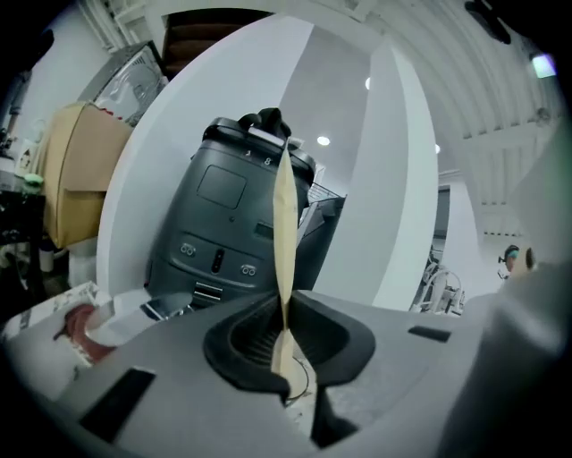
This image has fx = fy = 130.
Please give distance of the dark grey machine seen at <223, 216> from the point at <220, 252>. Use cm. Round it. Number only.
13
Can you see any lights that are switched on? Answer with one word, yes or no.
yes
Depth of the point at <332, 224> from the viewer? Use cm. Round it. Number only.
72
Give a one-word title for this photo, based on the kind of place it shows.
Indoors
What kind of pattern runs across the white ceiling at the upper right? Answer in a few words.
parallel ridges
